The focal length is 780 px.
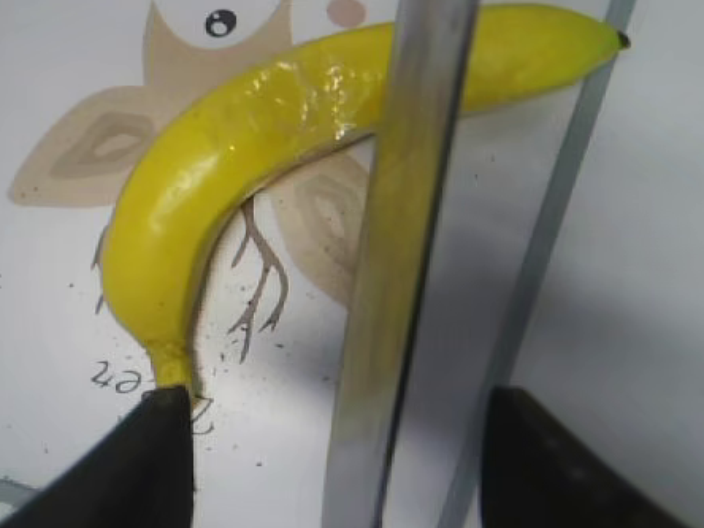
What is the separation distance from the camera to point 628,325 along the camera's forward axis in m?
0.267

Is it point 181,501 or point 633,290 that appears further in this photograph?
point 633,290

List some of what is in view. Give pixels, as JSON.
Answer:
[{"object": "blade", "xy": [401, 264]}]

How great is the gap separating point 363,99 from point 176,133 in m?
0.058

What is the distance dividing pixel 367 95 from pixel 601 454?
0.475 ft

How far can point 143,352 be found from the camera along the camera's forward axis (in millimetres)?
269

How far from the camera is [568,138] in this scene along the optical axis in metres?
0.261

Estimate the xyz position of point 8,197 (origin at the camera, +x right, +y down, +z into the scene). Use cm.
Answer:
(-12.0, -2.3, 26.8)

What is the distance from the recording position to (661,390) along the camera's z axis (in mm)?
268

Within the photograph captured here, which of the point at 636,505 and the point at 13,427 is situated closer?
the point at 636,505

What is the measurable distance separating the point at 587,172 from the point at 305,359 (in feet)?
0.375

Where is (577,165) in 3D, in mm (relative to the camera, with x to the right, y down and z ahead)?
(75, -33, 262)

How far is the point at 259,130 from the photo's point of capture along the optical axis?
230 millimetres

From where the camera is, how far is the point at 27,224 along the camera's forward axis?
0.269 m

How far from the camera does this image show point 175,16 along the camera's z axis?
0.263 meters

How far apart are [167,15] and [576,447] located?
0.707 feet

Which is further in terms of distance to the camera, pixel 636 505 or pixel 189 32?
pixel 189 32

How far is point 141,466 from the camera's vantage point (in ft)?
0.302
